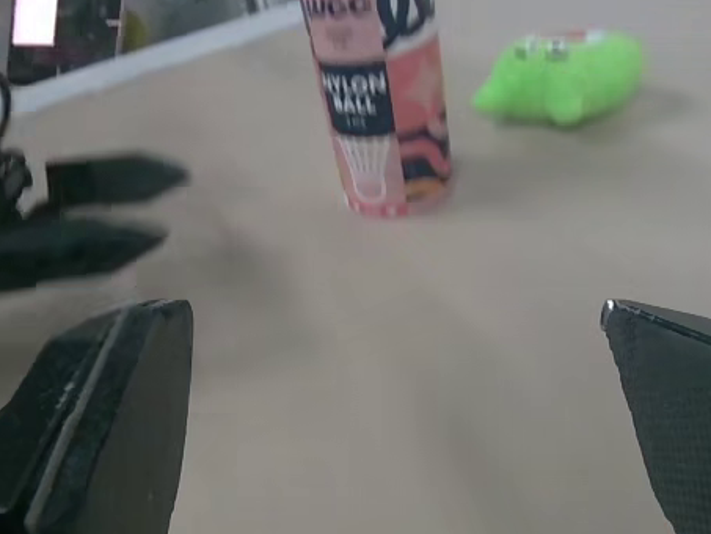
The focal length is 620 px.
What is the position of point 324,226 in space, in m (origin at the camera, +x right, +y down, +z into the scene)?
(-0.018, -0.023, 0.352)

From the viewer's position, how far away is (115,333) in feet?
0.24

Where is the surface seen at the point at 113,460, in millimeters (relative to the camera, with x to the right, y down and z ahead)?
(-25, 20, 62)

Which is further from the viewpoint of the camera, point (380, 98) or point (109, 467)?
point (380, 98)

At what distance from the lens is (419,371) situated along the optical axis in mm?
253

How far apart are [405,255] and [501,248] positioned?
0.05 m

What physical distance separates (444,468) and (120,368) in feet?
0.54

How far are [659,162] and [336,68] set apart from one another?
18.8cm

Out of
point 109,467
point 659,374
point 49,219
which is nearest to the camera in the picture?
point 109,467

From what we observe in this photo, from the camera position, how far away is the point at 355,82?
306 mm

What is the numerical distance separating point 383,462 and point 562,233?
156 millimetres

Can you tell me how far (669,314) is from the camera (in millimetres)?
88

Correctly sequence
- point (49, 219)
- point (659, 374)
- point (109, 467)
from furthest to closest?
point (49, 219)
point (659, 374)
point (109, 467)

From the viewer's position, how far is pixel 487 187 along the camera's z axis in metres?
0.36

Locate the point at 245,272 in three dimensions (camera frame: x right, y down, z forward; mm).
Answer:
(-59, 3, 330)

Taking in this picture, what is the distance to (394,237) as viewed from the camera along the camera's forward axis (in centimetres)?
33.2

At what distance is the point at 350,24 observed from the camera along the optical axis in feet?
0.95

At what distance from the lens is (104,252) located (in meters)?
0.28

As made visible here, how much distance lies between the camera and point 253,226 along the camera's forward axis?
366 millimetres

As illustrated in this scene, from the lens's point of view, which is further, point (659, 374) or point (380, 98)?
point (380, 98)

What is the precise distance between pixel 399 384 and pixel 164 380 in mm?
176

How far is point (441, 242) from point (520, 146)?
0.354ft

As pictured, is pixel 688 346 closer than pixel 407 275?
Yes
